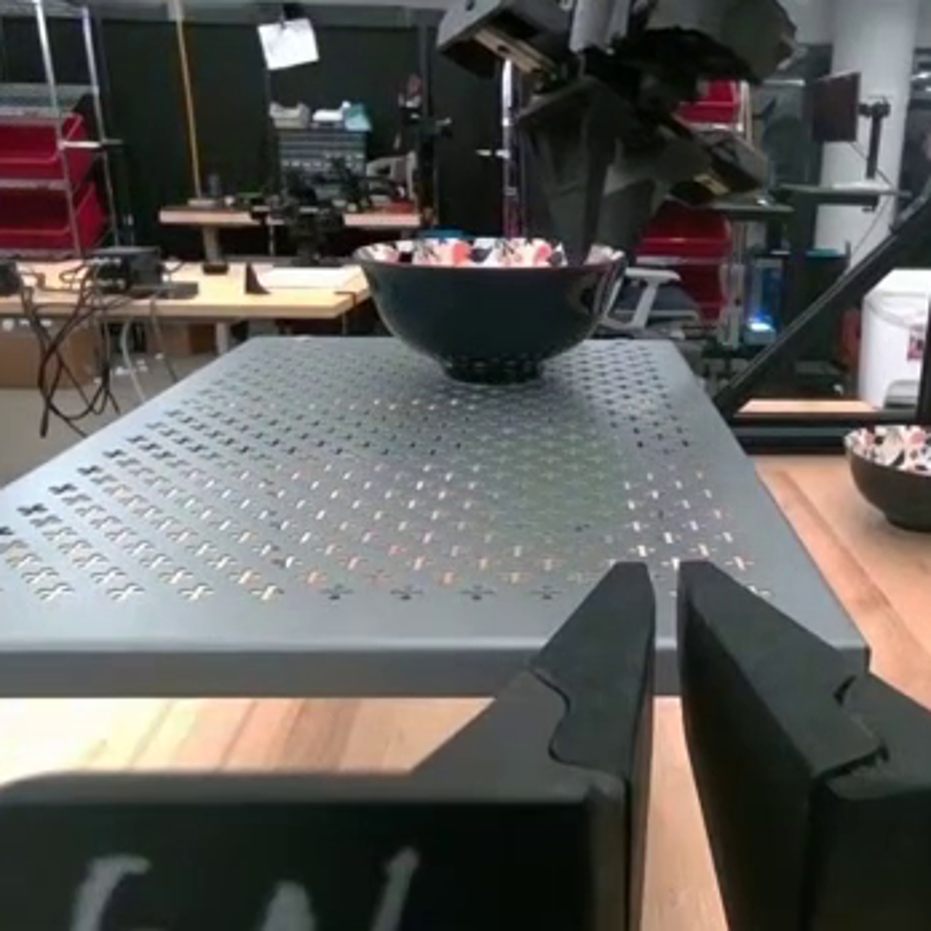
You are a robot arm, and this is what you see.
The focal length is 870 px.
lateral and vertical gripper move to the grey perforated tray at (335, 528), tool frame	left by 8 cm; down by 4 cm
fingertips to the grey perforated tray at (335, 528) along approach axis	12 cm
